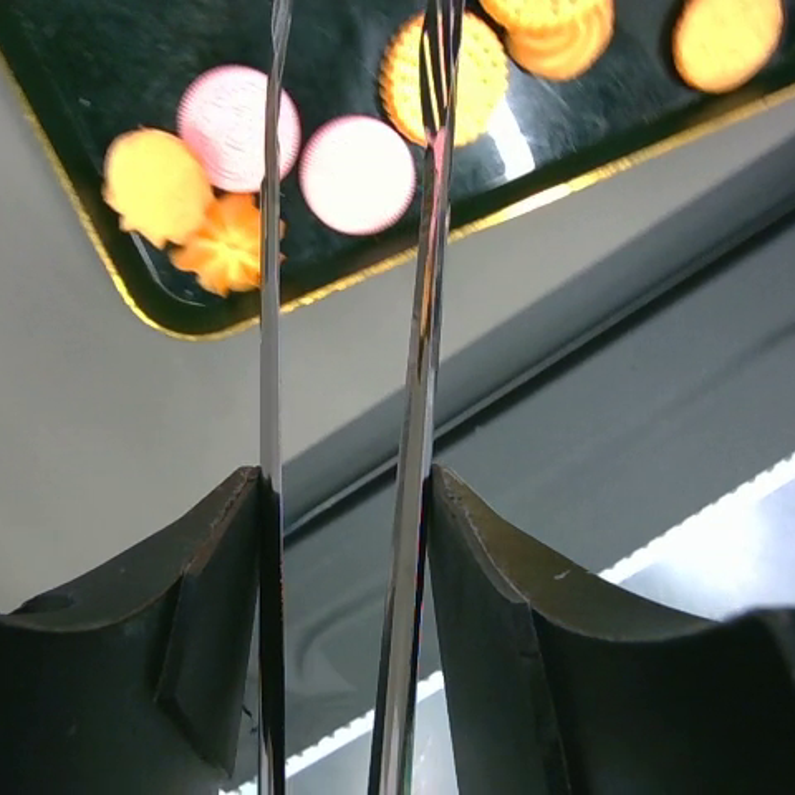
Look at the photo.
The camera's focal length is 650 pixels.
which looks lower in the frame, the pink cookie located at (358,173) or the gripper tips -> the gripper tips
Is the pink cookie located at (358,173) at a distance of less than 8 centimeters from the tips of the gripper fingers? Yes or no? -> no
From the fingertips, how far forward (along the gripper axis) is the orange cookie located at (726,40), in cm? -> about 19.4 centimeters
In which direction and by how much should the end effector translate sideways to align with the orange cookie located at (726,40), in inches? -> right by 6.0 inches
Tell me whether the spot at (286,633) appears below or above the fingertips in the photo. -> below
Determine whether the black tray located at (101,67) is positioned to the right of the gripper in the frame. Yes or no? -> no
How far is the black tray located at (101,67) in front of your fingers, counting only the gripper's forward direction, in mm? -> about 165 millimeters
